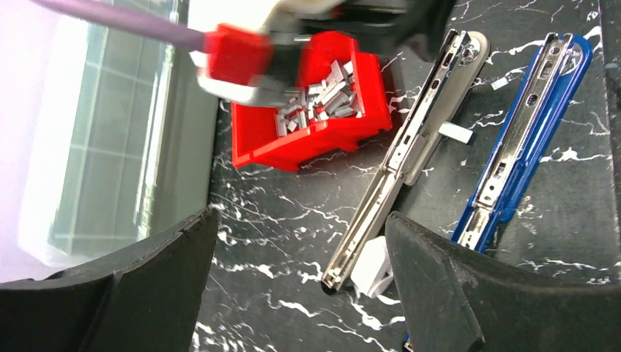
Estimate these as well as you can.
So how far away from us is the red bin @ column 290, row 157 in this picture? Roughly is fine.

Looking through the camera, the red bin is about 385 millimetres away.

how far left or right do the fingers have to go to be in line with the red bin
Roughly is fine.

The sideways correction needed to align the end effector with the red bin is 15 millimetres to the left.

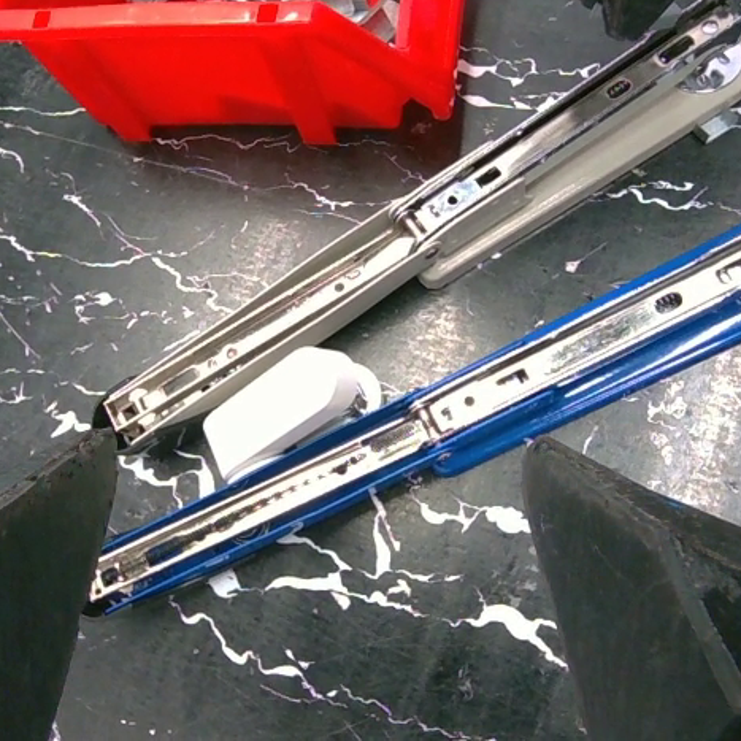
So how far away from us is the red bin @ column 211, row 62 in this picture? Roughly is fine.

Looking through the camera, the red bin is about 257 millimetres away.

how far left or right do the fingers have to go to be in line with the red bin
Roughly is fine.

The sideways correction needed to align the end effector with the red bin is 41 millimetres to the left.

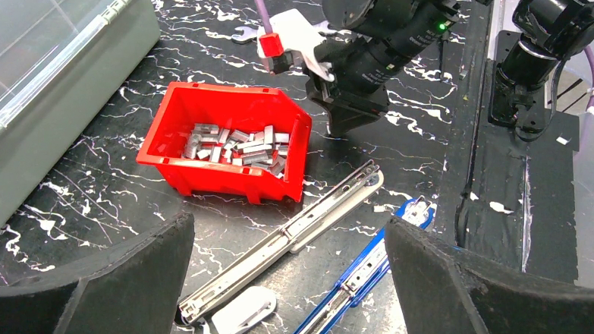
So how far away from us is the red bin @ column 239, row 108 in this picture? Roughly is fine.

Looking through the camera, the red bin is about 425 millimetres away.

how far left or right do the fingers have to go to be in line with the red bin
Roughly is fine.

The sideways correction needed to align the end effector with the red bin is 67 millimetres to the left.

